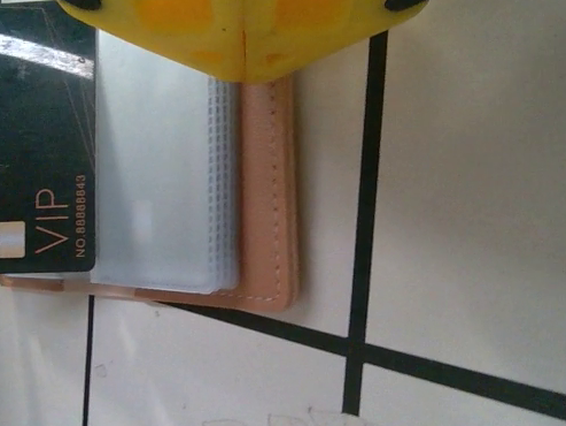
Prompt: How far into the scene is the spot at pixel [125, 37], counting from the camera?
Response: roughly 7.1 cm

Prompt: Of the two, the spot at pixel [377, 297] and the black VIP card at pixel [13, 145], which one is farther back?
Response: the black VIP card at pixel [13, 145]

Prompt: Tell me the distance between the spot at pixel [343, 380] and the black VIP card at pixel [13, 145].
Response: roughly 11.7 cm

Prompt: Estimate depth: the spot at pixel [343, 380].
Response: roughly 9.1 cm

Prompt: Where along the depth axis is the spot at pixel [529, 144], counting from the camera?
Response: roughly 7.3 cm

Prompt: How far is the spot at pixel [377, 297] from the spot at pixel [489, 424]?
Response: roughly 2.7 cm

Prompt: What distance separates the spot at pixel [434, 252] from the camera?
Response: roughly 8.1 cm

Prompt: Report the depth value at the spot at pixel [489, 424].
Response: roughly 7.4 cm

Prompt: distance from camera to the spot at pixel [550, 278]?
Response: roughly 7.0 cm

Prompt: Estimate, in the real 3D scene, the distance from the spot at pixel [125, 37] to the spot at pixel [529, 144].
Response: roughly 6.6 cm

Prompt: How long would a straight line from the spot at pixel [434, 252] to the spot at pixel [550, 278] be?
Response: roughly 1.8 cm

